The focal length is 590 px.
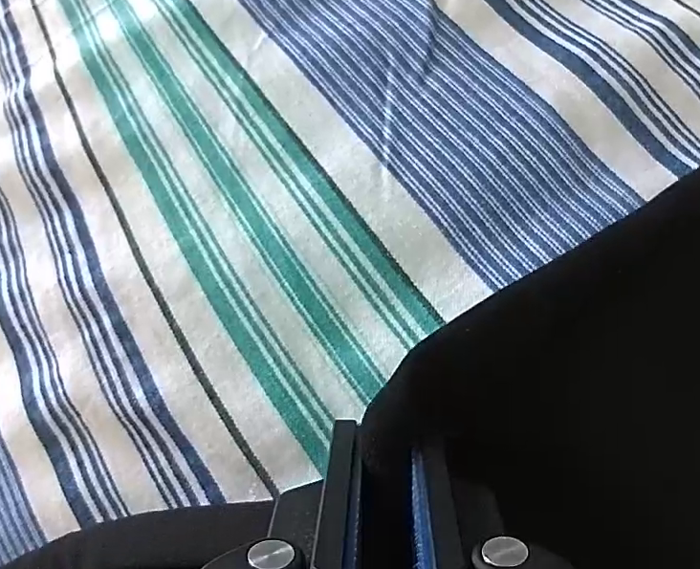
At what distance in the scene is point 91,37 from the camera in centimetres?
19.8

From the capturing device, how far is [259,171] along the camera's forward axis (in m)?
0.161

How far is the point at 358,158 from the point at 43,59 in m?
0.145

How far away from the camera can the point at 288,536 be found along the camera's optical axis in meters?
0.082

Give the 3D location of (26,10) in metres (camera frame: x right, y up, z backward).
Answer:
(-0.150, 0.125, -0.220)

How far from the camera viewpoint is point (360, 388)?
0.137 meters

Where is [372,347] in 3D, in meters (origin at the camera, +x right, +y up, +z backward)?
(0.005, -0.015, -0.140)

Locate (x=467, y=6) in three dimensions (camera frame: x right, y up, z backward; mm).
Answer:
(36, 87, -167)

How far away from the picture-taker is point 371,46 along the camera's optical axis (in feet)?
0.549

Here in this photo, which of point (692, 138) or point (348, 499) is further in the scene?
point (692, 138)

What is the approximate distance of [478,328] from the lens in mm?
107

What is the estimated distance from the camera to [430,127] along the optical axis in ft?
0.507

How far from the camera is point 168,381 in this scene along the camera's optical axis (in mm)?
145

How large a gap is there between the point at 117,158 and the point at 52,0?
114 mm

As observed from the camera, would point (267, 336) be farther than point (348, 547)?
Yes

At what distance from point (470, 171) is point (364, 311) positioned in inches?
1.80

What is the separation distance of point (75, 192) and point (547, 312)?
0.478ft

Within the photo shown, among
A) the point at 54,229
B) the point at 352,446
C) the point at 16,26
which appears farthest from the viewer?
the point at 16,26

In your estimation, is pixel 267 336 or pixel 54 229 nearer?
pixel 267 336

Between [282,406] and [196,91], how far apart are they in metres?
0.103

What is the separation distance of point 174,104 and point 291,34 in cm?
4.3

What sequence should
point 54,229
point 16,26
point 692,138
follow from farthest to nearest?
point 16,26, point 54,229, point 692,138

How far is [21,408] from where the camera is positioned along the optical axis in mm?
151
